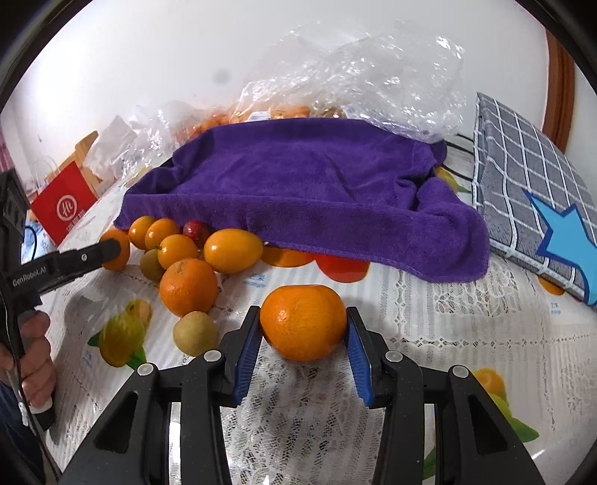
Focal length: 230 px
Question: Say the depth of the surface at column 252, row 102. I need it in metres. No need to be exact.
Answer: 0.38 metres

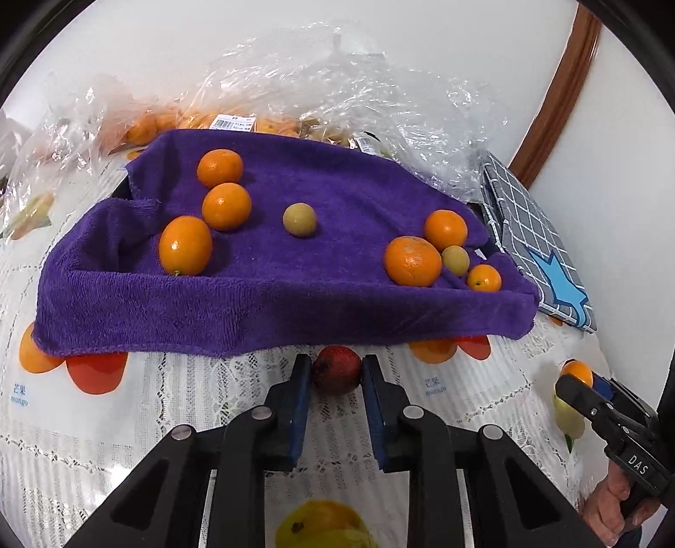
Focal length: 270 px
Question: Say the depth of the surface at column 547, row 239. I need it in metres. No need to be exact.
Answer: 0.36 metres

